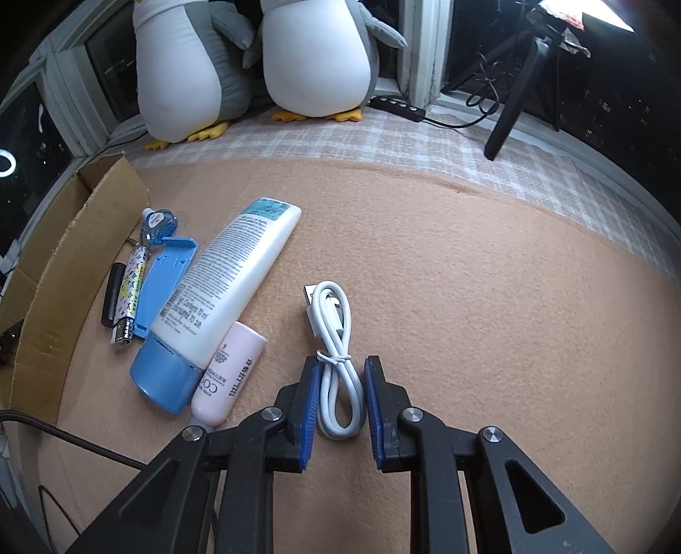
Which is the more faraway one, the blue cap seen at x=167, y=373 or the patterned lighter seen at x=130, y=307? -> The patterned lighter.
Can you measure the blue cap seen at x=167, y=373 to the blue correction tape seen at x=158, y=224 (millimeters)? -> 126 mm.
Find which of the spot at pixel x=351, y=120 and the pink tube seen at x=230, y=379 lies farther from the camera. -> The spot at pixel x=351, y=120.
